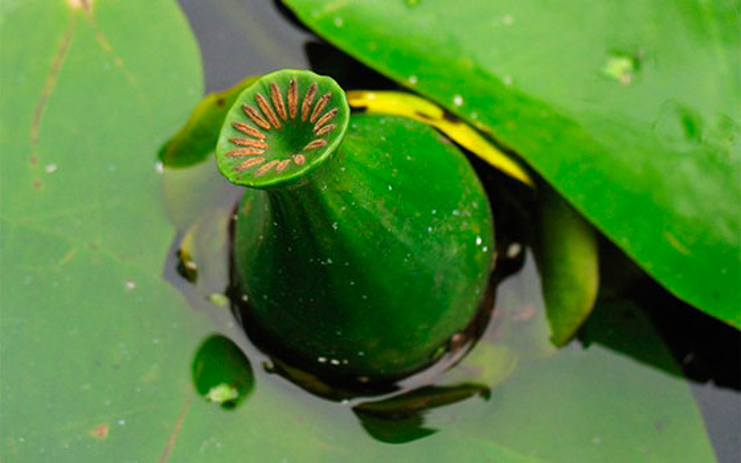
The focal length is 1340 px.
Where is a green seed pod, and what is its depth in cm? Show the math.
Pixel: (351, 230)
Endpoints: (261, 80), (430, 360)
Size in the image = √((430 − 261)² + (360 − 80)²) = 327 px
True size ≈ 4.1 cm
Distance = focal length × true size / size in the image = 1340 × 4.1 / 327 = 16.8 cm
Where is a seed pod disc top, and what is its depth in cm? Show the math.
Pixel: (282, 128)
Endpoints: (221, 171), (339, 87)
Size in the image = √((339 − 221)² + (171 − 87)²) = 145 px
True size ≈ 1.6 cm
Distance = focal length × true size / size in the image = 1340 × 1.6 / 145 = 14.8 cm
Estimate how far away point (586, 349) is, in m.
0.199
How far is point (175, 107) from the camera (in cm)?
19.5
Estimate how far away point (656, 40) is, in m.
0.182
